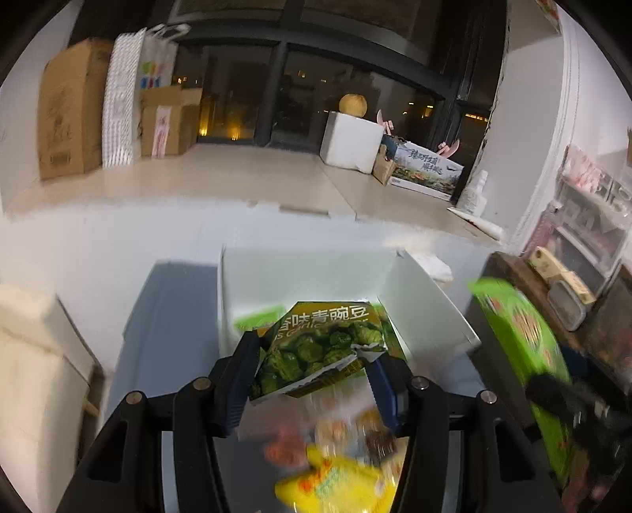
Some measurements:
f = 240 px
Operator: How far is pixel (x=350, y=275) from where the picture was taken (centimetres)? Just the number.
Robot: 38.8
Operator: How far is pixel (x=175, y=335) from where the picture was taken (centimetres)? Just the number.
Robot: 29.8
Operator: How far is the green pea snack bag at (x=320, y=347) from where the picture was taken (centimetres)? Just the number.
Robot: 9.7
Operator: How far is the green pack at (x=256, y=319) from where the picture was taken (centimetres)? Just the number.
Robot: 35.0
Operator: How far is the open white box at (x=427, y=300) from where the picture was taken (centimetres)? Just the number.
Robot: 33.4
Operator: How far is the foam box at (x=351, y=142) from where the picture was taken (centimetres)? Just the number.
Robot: 67.6
